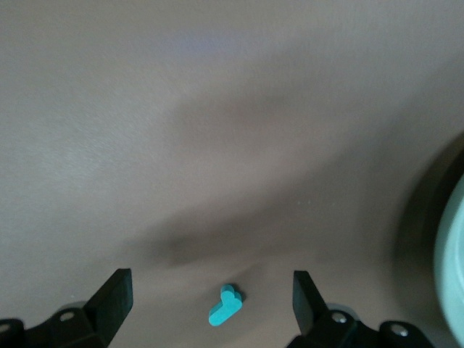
* **L/R of the pale mint-green plate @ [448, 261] w.r.t. gripper:** right
* **lens-to-pale mint-green plate distance:** 15.6 centimeters
* **gripper-frame up/down to the pale mint-green plate:** up by 1.2 centimeters
